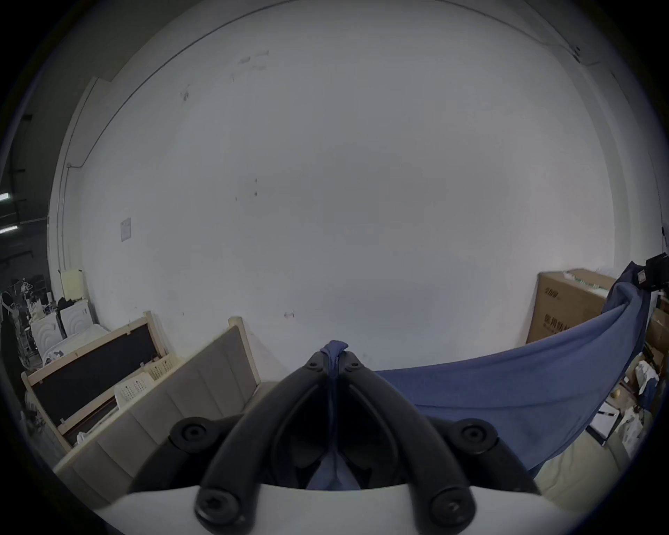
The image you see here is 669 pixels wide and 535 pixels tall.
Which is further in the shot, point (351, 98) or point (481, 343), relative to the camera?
point (481, 343)

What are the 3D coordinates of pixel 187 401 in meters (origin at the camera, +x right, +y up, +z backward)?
(-0.483, -0.437, -0.429)

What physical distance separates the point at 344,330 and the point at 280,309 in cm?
28.7

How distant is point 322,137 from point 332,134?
44 millimetres

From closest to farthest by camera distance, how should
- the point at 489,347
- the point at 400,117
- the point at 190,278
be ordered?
the point at 400,117 → the point at 489,347 → the point at 190,278

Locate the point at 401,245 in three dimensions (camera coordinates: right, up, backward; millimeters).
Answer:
(253, 86, -717)

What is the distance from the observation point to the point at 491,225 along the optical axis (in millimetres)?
647

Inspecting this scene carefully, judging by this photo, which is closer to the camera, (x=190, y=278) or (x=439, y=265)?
(x=439, y=265)

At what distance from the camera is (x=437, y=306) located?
74.1cm

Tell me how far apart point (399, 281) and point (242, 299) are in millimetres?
689

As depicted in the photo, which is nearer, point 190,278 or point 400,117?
point 400,117

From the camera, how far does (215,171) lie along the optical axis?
74.8cm

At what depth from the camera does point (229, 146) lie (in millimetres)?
719

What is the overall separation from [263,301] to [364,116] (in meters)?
0.893

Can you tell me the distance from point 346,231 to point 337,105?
0.544 m

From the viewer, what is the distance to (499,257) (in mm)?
665

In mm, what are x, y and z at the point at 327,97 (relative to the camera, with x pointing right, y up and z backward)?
(-30, 725, -633)

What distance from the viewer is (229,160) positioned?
732 mm

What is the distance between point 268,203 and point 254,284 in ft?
1.145

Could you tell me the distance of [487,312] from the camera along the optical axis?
716 mm

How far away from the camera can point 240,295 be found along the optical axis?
843 millimetres

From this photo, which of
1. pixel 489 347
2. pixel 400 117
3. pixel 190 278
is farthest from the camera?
pixel 190 278

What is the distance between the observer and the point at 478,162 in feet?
1.983
